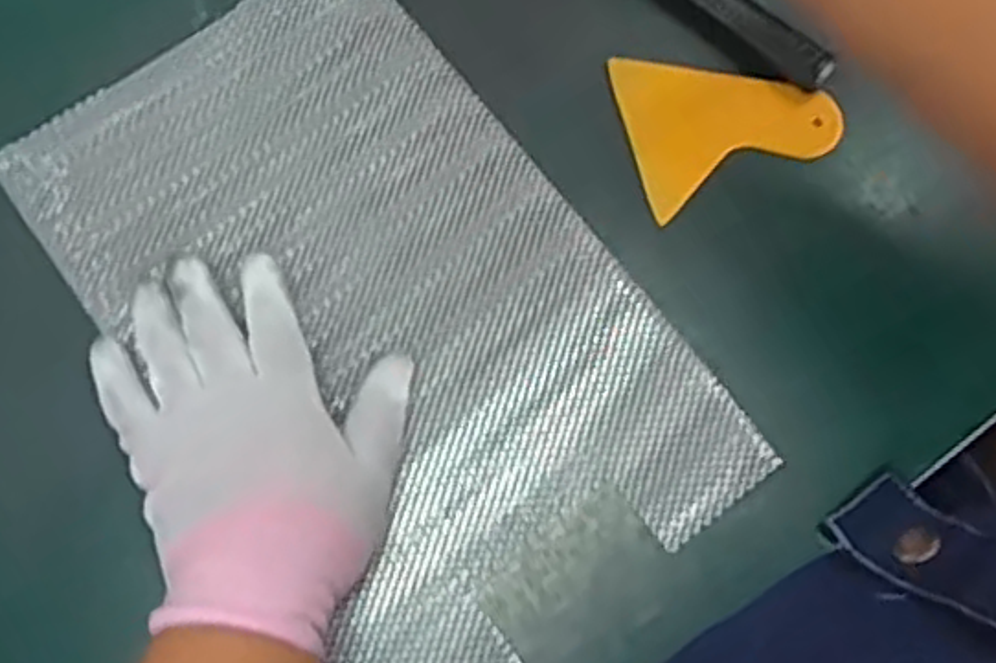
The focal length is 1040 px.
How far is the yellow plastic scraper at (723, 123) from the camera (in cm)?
49.7
